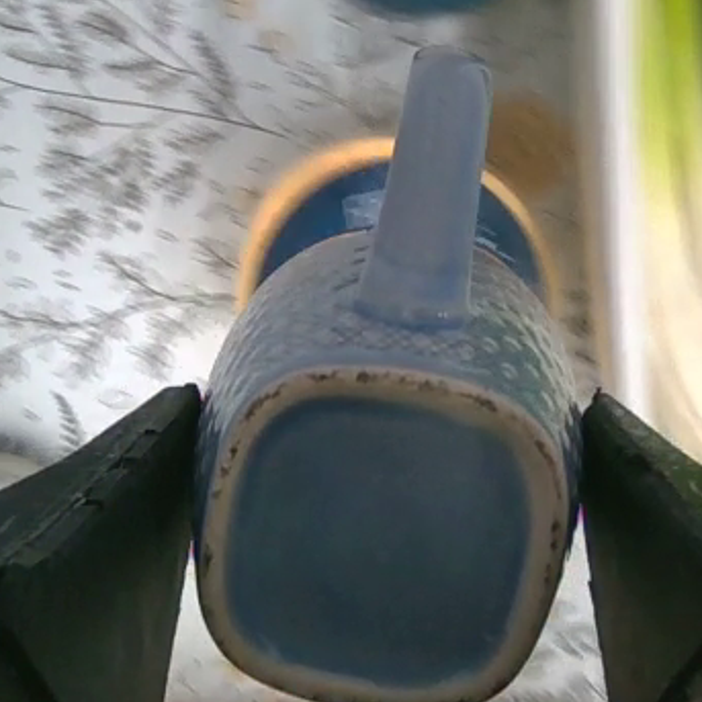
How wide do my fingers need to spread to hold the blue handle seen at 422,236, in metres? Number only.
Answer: 0.013
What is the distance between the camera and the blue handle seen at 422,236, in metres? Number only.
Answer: 0.115
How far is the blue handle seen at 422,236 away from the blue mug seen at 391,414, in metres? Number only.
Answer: 0.026
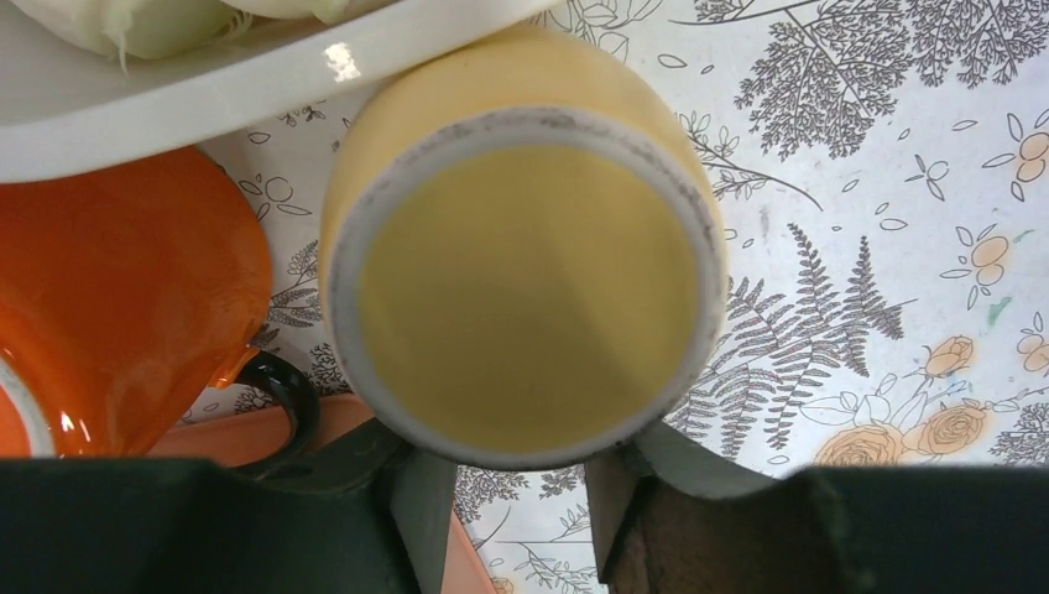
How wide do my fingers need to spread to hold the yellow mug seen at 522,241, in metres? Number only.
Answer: 0.056
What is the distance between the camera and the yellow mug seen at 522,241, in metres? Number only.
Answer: 0.071
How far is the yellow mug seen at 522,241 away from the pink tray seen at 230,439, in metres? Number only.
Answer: 0.175
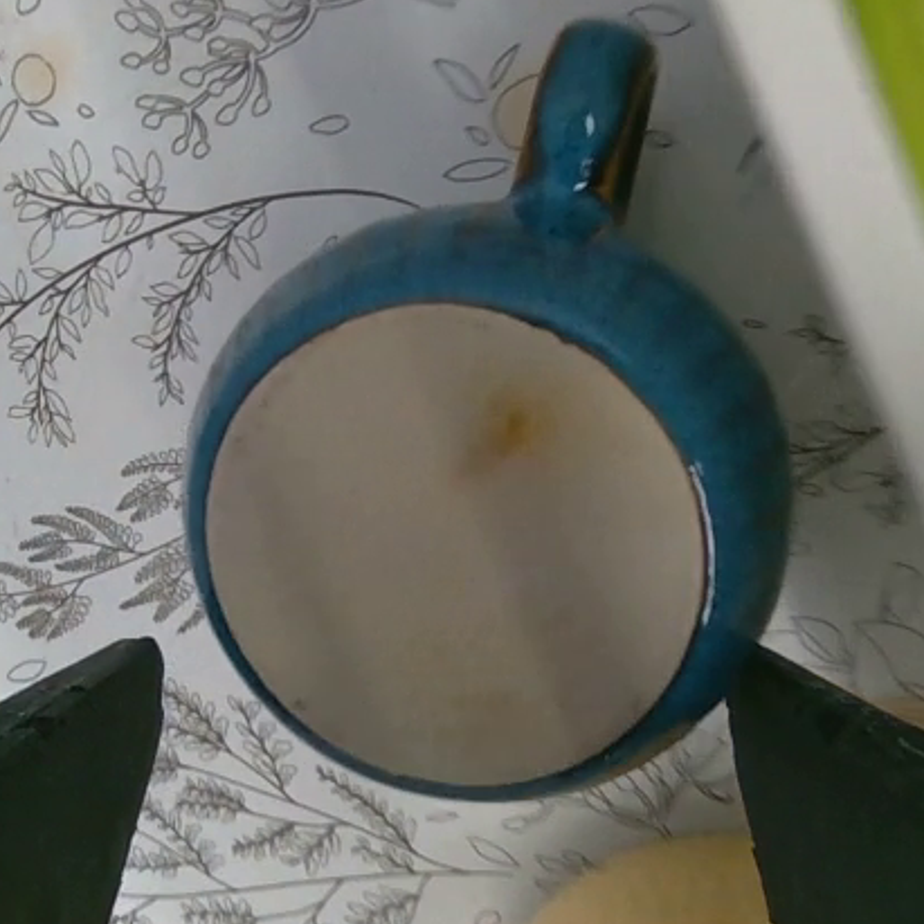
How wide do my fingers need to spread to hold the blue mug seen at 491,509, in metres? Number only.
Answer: 0.073
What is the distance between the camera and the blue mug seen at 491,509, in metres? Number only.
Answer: 0.115
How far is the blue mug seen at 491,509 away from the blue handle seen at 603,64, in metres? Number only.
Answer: 0.056
